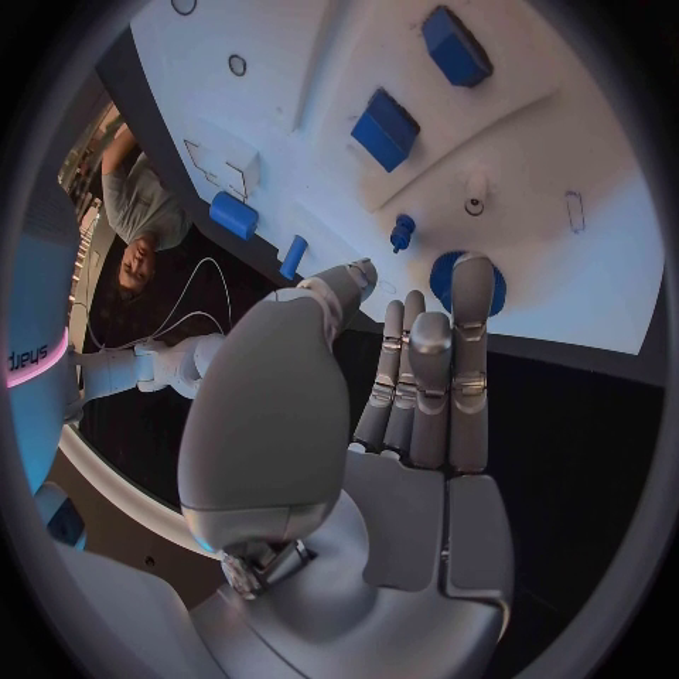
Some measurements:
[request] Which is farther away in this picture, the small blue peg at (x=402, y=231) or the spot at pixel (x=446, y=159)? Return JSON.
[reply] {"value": "small blue peg at (x=402, y=231)"}
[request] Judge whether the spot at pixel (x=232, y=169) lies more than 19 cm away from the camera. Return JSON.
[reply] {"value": false}
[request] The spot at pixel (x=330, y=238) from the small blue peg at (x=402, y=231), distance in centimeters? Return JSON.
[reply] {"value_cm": 10.1}
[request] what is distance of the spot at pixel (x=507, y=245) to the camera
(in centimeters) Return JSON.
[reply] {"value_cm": 8.7}
